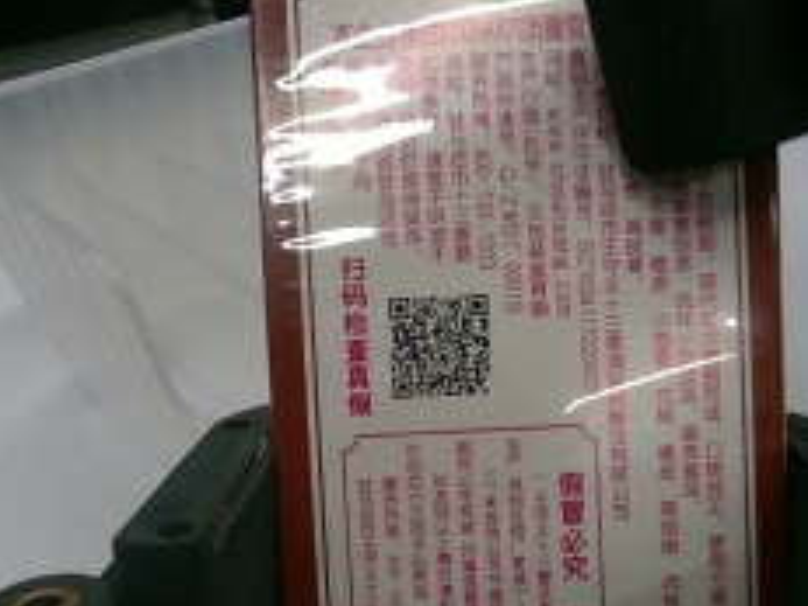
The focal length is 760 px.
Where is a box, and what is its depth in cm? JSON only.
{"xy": [526, 295], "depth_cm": 7.6}
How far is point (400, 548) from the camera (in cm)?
7.8
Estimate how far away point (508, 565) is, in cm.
7.8
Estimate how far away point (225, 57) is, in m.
0.272
